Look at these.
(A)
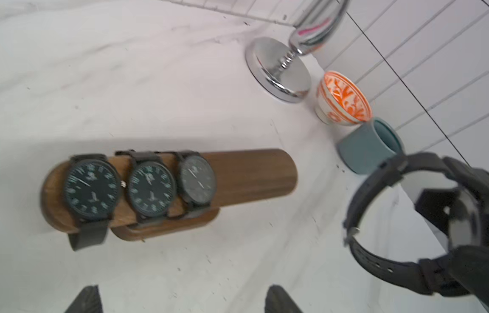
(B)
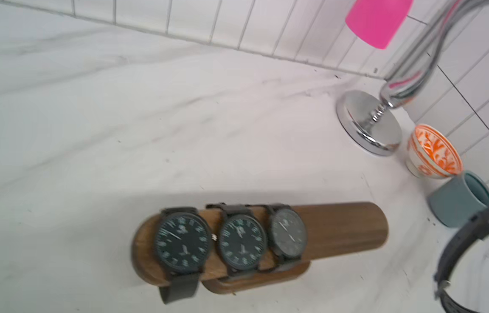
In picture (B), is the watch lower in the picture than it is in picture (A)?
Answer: yes
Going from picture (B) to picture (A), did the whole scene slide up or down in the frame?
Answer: up
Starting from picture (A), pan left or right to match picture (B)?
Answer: left
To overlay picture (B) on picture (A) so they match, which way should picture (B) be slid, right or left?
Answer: left
